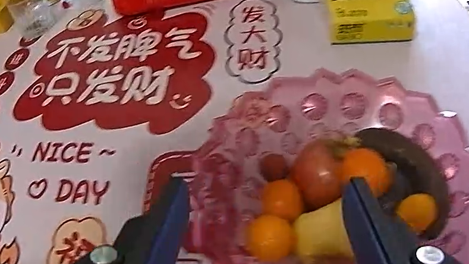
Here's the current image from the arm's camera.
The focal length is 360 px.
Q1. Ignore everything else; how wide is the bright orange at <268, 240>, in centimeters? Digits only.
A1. 4.0

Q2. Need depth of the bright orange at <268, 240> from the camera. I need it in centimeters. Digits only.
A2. 27.3

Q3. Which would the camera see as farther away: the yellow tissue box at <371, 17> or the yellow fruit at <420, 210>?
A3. yellow tissue box

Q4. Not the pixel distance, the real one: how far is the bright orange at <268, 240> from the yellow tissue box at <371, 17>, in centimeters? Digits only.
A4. 35.9

